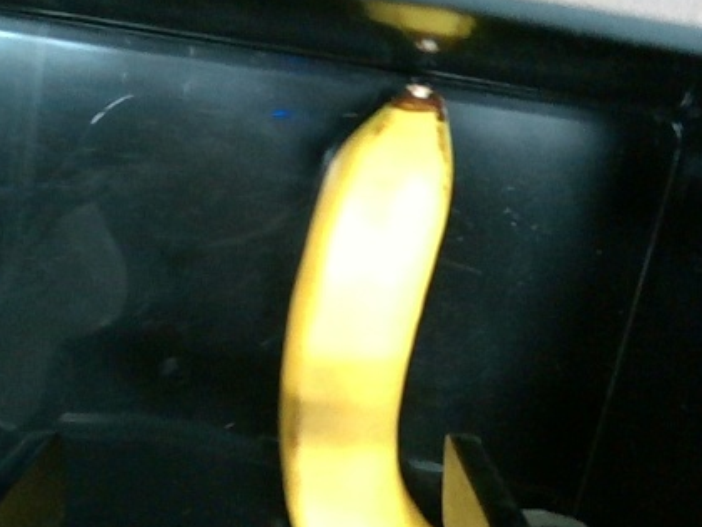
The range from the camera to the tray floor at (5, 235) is 20.5 cm.
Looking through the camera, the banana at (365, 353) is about 18.1 cm away.
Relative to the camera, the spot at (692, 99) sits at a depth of 18.4 cm.
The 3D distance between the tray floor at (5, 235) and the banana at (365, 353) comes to 12.5 cm.
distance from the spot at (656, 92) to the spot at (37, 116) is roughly 18.3 cm
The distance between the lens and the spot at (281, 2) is 13.7 cm.
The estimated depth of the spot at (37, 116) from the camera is 19.5 cm.
